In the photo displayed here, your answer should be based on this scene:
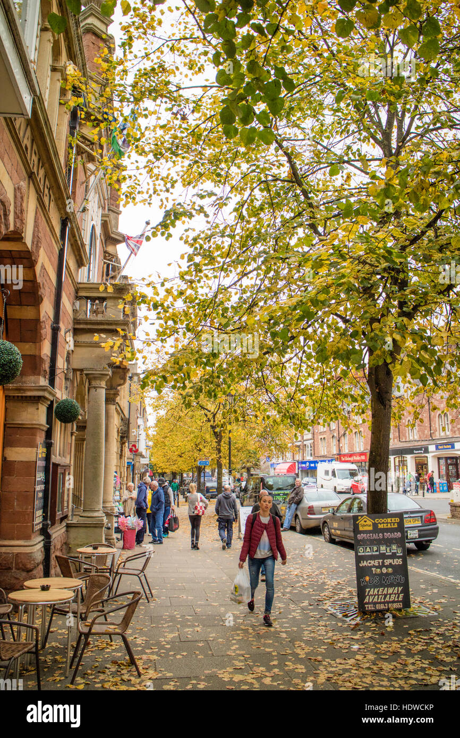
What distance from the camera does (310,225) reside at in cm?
873

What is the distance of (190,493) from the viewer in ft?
51.1

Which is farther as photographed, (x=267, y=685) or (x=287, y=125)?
(x=287, y=125)

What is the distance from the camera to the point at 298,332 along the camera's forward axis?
20.5ft

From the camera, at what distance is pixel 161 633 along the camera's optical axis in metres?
6.96

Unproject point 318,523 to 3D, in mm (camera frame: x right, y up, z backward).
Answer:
(3091, -5360, -19031)

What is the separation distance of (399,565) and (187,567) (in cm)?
598

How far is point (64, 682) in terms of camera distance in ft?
16.9

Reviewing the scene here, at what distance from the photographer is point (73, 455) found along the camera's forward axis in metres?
13.9

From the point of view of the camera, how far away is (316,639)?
22.2 ft

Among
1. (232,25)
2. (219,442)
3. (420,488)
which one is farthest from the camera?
(420,488)

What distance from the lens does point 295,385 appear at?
1073 cm

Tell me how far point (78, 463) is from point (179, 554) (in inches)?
149

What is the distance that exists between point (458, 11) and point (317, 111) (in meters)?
4.64

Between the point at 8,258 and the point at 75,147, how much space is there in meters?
5.29

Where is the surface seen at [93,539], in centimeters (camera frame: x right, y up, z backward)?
(-288, -359, -1155)

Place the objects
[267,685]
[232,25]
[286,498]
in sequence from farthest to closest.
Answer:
[286,498] > [267,685] > [232,25]

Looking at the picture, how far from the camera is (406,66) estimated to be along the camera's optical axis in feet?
26.1

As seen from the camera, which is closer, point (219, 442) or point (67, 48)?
point (67, 48)

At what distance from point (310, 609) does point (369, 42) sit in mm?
8336

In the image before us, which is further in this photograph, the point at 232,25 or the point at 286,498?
the point at 286,498

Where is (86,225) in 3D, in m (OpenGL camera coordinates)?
(-3.98, 4.00, -15.25)

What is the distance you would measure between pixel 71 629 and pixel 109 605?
221 cm
